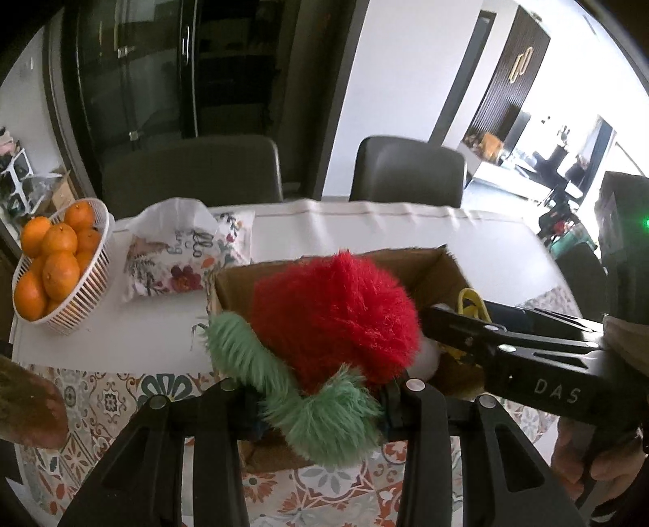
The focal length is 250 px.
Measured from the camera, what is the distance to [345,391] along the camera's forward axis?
71mm

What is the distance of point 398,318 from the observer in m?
0.083

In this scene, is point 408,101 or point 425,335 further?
point 408,101

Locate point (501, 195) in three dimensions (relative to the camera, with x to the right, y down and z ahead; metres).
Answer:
(2.138, -0.956, 2.295)

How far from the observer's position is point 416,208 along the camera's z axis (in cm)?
52.5

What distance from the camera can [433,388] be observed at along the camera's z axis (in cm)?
7.4

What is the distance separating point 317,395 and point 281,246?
0.345 metres

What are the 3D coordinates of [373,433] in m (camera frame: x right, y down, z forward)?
(0.017, 0.052, 0.070)

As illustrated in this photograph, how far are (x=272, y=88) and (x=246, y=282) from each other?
1.354 m

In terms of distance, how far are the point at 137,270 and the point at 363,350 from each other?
0.331m

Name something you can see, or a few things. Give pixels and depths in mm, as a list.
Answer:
- open cardboard box (441,264): 249 mm
- floral pillow (182,255): 291 mm

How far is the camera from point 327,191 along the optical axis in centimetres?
149.0

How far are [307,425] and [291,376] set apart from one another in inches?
0.68

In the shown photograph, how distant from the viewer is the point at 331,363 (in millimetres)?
75

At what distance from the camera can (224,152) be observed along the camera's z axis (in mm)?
378

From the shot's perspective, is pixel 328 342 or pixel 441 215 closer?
pixel 328 342

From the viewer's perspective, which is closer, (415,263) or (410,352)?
(410,352)

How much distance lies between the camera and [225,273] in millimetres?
186
